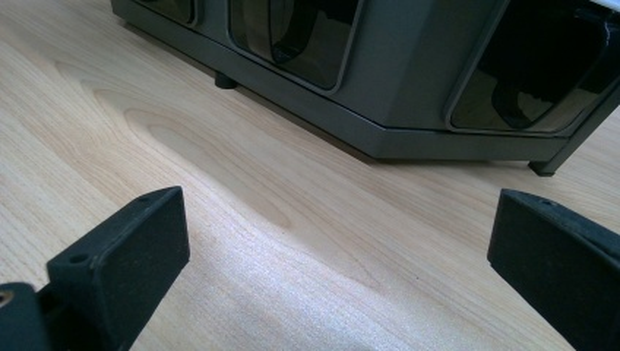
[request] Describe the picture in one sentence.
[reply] Two black gripper jaws are held apart over a light wood-grain surface, facing a dark grey object with shiny, see-through dark panels.
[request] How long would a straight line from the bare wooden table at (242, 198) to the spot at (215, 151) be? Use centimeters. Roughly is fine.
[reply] ~4 centimeters
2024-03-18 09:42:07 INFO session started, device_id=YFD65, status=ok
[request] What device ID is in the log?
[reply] The device ID in the log is YFD65.
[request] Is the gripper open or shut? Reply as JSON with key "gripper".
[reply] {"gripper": "open"}
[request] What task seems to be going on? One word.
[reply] Reaching
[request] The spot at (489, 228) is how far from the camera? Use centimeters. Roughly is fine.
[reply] ~17 centimeters
